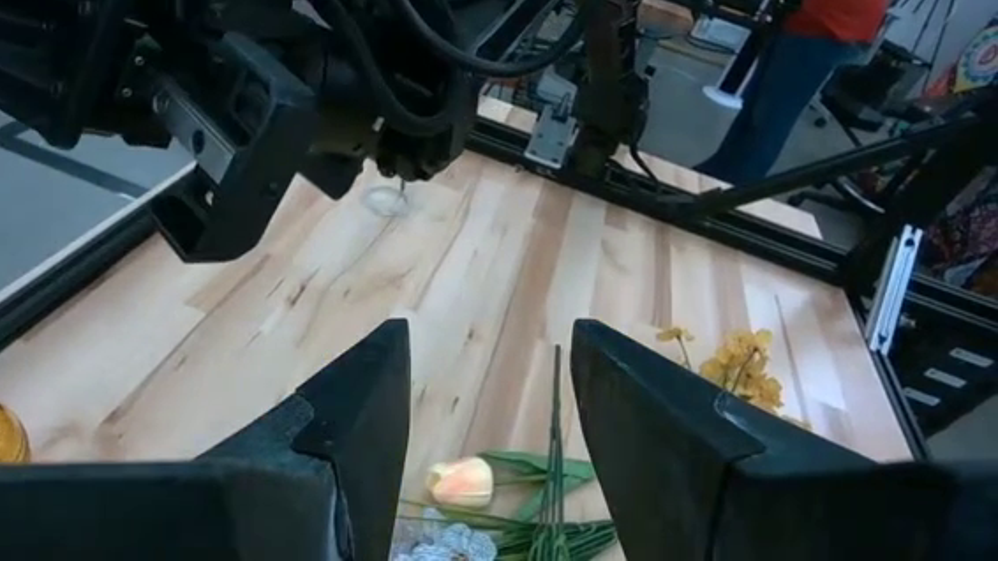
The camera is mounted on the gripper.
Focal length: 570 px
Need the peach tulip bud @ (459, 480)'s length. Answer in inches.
About 1.8in.
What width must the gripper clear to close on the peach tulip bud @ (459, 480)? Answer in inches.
Probably around 1.1in.
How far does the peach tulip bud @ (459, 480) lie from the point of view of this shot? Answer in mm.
377mm or so.
